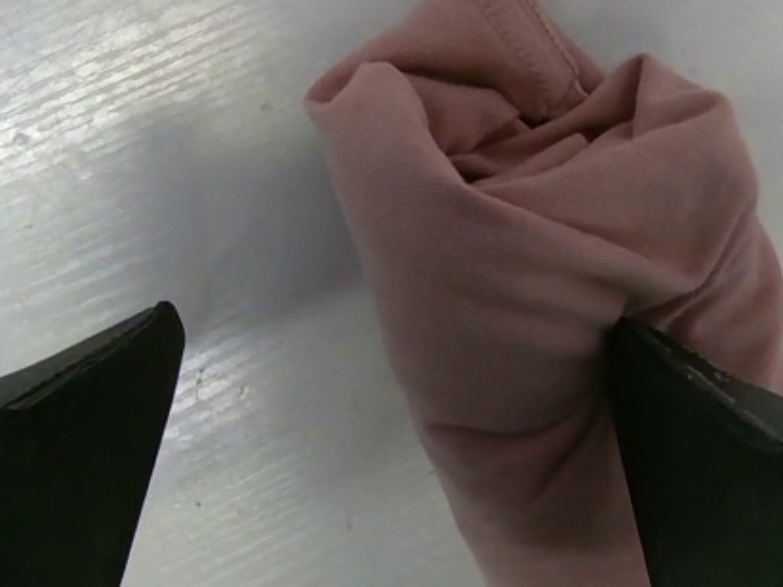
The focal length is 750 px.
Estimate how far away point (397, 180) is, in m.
0.127
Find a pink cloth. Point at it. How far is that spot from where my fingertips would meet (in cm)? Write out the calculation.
Where the fingertips would meet: at (390, 330), depth: about 14.9 cm
Pink cloth: at (534, 197), depth: about 12.9 cm
Ahead = object depth - fingertip depth = 12.9 - 14.9 = -2.0 cm
Right of the fingertips: about 2.6 cm
Down from the fingertips: about -2.5 cm
Straight-line distance = sqrt(ahead^2 + right^2 + down^2) = sqrt((-2.0)^2 + 2.6^2 + (-2.5)^2) = 4.1 cm
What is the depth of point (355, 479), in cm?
18.4
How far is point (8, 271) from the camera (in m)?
0.160
